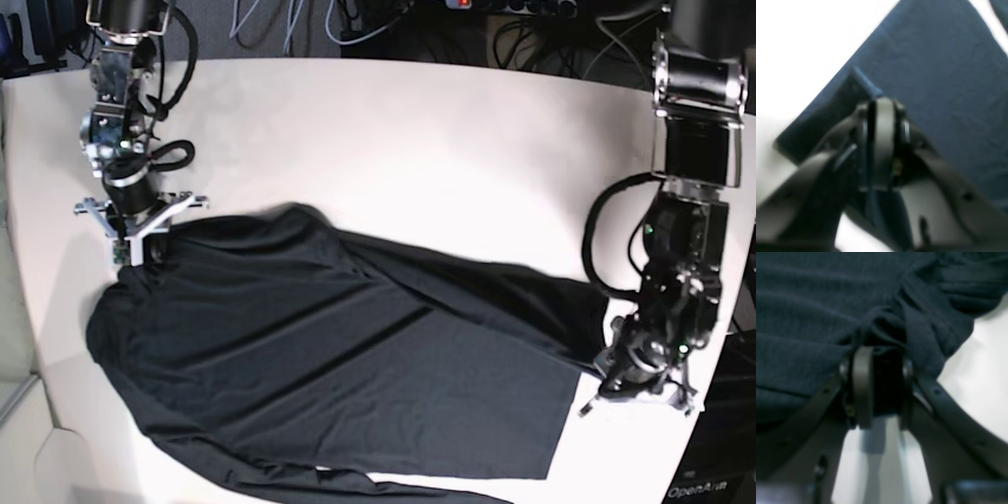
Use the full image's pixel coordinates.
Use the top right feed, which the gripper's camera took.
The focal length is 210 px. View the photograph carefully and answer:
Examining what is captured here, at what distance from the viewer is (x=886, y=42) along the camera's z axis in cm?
28.0

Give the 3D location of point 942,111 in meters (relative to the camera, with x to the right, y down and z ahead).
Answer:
(0.086, -0.020, 0.310)

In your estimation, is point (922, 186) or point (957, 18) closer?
point (922, 186)

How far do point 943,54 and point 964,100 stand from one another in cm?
7.4

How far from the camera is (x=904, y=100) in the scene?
0.286m

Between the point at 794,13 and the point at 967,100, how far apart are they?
26.2cm

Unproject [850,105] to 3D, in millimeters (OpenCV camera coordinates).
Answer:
(-37, -24, 254)

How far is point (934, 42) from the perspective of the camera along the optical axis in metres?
0.312

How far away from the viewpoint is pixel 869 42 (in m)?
0.270

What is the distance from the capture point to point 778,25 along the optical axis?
22.9 centimetres

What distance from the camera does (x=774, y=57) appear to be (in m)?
0.225

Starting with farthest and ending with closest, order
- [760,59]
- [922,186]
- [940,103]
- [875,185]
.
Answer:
[940,103] > [760,59] > [875,185] > [922,186]

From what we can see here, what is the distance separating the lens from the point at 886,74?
0.278 m

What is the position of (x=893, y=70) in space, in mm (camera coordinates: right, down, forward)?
(14, -73, 282)

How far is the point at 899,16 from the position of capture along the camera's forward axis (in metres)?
0.290

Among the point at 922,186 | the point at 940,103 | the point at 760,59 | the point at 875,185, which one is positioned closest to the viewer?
the point at 922,186

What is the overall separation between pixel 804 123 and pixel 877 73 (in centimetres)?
10.9

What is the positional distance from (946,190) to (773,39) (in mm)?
238

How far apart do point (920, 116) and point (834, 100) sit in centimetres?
11.8

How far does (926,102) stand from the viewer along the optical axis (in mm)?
300

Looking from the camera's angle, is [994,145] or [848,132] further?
[994,145]

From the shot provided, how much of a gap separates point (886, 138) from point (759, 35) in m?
0.203

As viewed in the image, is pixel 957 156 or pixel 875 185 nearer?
pixel 875 185
